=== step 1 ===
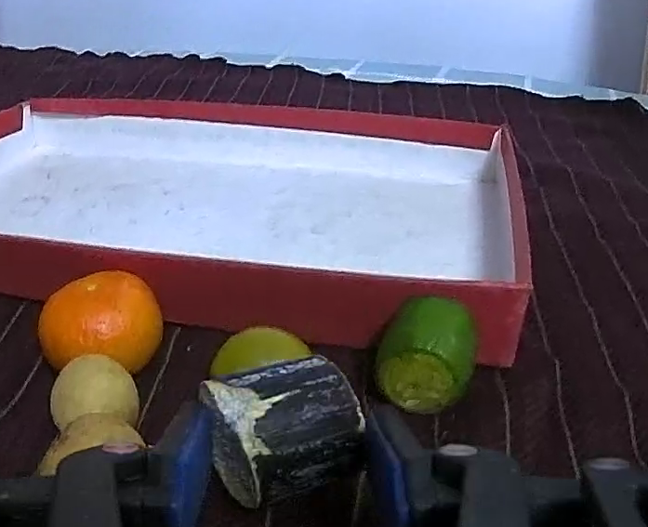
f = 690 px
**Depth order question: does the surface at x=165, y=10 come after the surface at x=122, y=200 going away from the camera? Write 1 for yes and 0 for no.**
1

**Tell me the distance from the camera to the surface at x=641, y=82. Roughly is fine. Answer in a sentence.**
Along the camera's viewing axis, the surface at x=641, y=82 is 30 inches out.

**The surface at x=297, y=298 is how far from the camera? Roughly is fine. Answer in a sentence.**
The picture puts the surface at x=297, y=298 at a depth of 9 inches.

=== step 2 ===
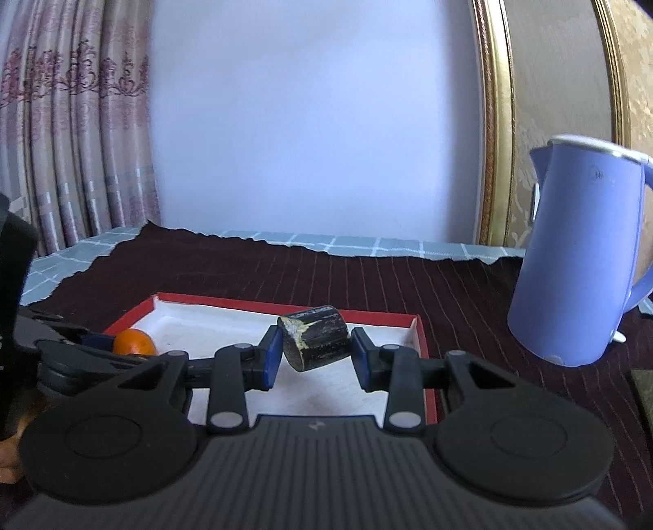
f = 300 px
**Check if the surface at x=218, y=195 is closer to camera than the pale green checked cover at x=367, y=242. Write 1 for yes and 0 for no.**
0

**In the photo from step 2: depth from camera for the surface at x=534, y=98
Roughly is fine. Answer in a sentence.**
Along the camera's viewing axis, the surface at x=534, y=98 is 19 inches out.

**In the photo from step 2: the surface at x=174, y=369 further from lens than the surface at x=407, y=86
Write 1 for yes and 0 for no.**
0

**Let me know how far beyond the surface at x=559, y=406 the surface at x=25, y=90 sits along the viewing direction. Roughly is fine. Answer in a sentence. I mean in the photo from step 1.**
With the surface at x=559, y=406 set to zero depth, the surface at x=25, y=90 sits at 15 inches.

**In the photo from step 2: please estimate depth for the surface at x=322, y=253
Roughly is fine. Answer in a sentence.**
The picture puts the surface at x=322, y=253 at a depth of 21 inches.

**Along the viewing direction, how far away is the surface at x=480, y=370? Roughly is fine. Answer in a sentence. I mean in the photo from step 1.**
From the lens, the surface at x=480, y=370 is about 9 inches away.

